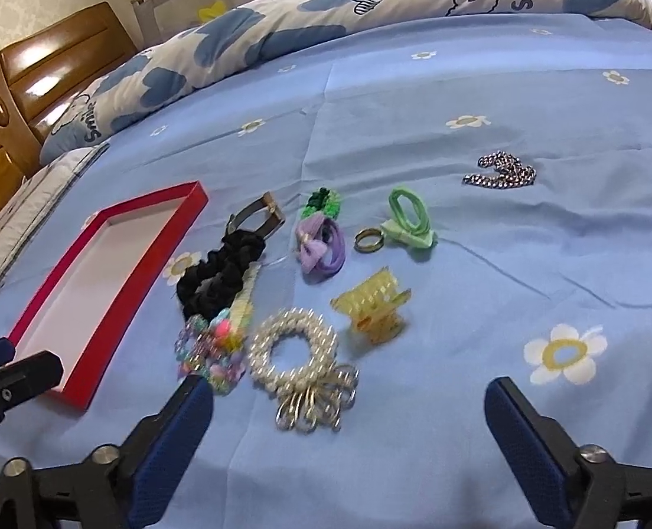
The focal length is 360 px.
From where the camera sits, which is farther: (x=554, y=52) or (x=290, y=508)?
(x=554, y=52)

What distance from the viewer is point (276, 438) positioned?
0.590 feet

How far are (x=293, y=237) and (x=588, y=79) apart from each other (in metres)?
0.483

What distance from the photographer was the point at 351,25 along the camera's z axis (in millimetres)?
740

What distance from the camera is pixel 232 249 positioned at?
0.289 metres

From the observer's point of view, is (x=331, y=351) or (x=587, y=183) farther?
(x=587, y=183)

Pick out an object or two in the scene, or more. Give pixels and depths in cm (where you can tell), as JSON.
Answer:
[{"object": "black fabric scrunchie", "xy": [215, 275], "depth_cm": 28.2}, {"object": "green hair tie", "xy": [410, 222]}, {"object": "purple bow hair tie", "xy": [319, 242]}, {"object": "small dark ring", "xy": [370, 240]}, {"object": "multicoloured bead bracelet", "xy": [209, 351]}, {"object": "short silver chain", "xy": [505, 171]}]

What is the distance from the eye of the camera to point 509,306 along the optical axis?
7.60 inches

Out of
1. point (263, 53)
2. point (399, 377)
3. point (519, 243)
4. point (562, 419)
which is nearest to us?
point (562, 419)

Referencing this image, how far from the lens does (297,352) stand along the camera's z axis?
219mm

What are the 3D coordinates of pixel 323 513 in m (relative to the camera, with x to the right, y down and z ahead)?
(-0.003, 0.114, 0.139)

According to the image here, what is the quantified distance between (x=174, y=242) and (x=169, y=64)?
76.7 centimetres

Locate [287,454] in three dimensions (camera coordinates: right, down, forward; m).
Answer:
(-0.021, 0.099, 0.170)

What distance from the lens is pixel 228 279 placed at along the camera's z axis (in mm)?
264

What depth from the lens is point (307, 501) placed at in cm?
14.6

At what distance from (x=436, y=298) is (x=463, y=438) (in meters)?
0.093

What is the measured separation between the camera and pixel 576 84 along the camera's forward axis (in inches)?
14.69

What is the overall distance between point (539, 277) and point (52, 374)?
280 millimetres
